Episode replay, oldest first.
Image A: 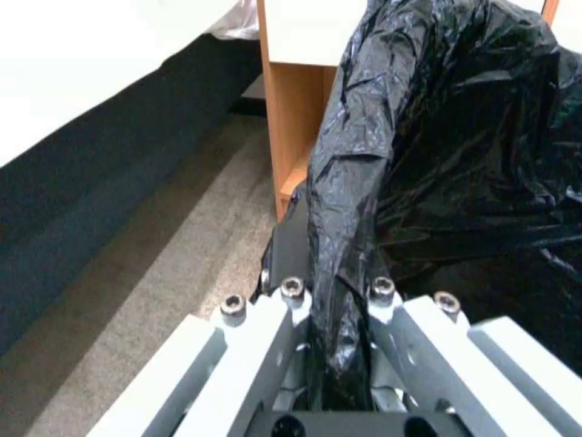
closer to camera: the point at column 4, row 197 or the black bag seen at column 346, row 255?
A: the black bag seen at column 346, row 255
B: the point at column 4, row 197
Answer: A
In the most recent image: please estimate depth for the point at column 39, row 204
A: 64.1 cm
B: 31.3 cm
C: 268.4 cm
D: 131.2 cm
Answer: B
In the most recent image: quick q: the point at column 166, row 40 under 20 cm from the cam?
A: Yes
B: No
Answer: B
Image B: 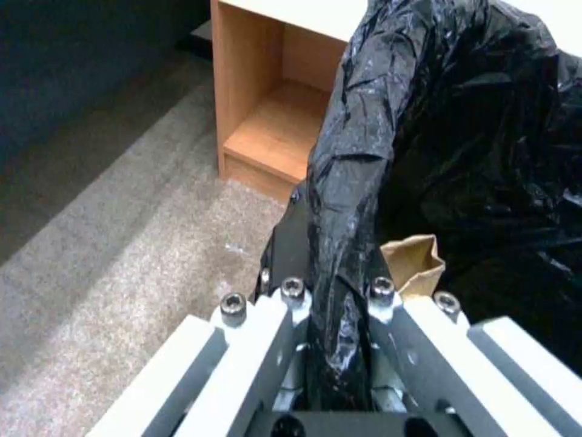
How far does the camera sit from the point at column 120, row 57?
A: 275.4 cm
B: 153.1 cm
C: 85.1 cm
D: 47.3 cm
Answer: D
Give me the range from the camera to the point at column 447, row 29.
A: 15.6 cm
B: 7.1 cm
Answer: A
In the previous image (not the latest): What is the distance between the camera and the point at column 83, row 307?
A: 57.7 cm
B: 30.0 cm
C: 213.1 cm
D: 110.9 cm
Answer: A
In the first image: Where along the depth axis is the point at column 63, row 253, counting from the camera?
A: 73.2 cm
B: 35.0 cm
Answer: B
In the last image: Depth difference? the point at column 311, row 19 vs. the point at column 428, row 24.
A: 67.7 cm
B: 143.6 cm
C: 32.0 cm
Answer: C
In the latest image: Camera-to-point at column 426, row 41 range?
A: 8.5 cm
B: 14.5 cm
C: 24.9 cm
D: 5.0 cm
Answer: B
